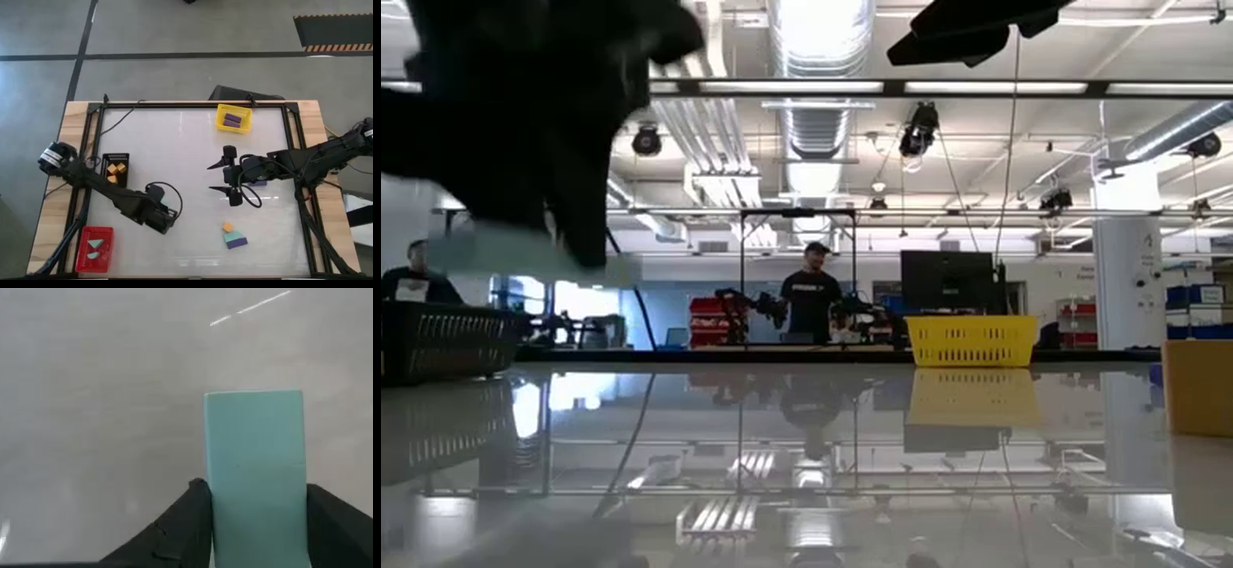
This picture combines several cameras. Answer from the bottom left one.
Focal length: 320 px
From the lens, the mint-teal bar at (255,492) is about 9.4cm away.
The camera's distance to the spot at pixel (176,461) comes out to 16.0cm.
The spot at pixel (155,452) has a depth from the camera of 15.9cm.
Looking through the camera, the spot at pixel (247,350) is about 15.9cm away.
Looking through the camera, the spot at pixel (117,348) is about 15.7cm away.
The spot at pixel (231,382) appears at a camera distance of 15.9cm.
